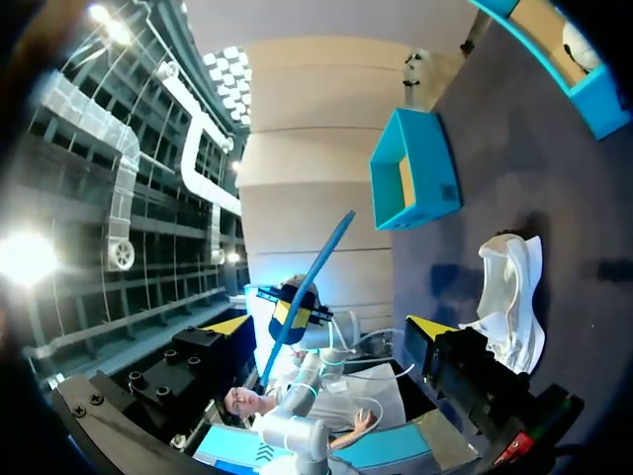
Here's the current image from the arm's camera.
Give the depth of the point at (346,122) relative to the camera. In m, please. 2.01 metres
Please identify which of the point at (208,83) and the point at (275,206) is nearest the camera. the point at (275,206)
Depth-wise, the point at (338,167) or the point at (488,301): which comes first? the point at (488,301)
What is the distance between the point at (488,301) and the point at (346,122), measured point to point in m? 2.25 metres
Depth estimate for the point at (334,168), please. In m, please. 1.83 metres
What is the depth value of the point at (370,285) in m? 2.06 metres
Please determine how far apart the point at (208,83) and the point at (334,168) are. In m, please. 5.42 metres
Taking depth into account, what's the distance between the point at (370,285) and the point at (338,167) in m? 1.19 metres
